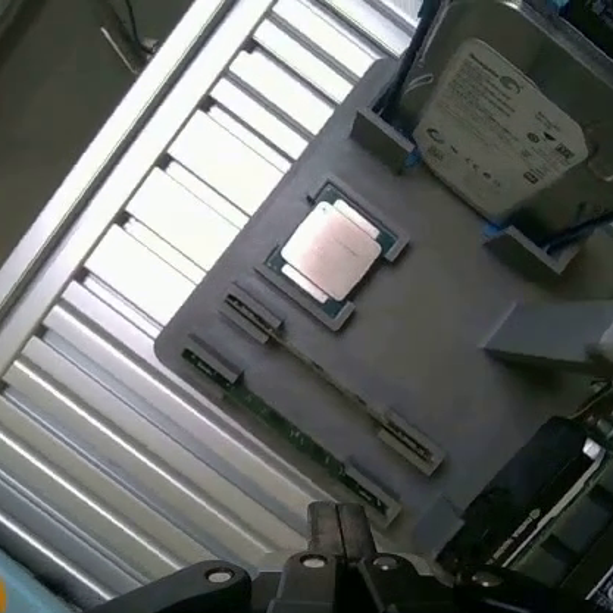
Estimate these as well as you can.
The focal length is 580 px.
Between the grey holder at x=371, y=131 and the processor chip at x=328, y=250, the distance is 0.062 metres.
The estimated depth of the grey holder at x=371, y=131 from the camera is 0.287 metres.
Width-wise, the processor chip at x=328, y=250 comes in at 0.042 metres.
